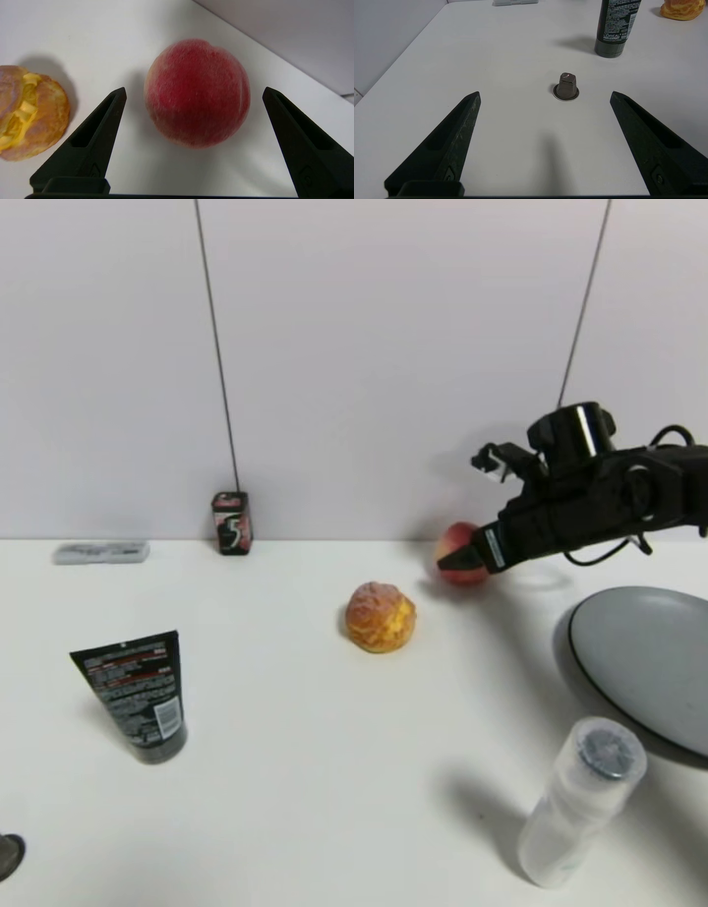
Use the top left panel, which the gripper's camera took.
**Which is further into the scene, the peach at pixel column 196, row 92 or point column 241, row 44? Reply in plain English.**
Checking the peach at pixel column 196, row 92 against point column 241, row 44, the farther from the camera turns out to be point column 241, row 44.

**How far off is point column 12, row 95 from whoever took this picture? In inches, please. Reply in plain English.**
Point column 12, row 95 has a depth from the camera of 5.0 in.

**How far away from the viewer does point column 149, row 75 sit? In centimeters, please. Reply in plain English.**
Seen from the camera, point column 149, row 75 lies at a depth of 11.4 cm.

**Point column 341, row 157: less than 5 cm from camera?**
no

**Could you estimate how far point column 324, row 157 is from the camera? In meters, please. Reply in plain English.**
Along the camera's viewing axis, point column 324, row 157 is 0.073 m out.

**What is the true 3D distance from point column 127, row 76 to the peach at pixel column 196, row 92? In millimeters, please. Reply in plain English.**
The peach at pixel column 196, row 92 lies at a distance from point column 127, row 76 of about 111 mm.

